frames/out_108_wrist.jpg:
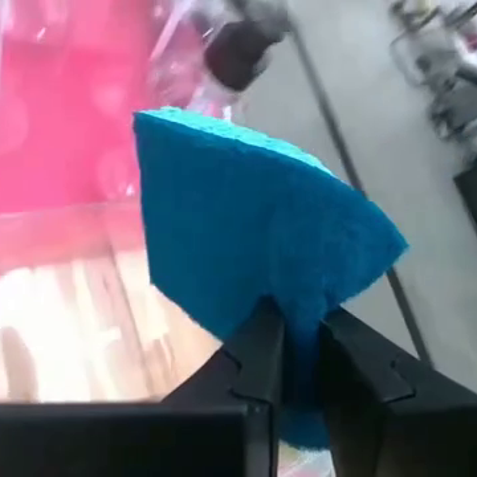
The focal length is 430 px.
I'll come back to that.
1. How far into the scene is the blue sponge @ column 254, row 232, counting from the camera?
Roughly 10.1 cm.
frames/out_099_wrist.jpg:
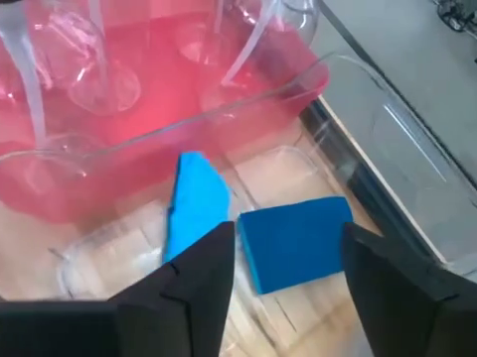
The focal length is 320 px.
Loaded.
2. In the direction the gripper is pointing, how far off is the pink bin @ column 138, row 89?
Roughly 20.1 cm.
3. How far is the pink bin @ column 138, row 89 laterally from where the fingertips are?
11.8 cm left.
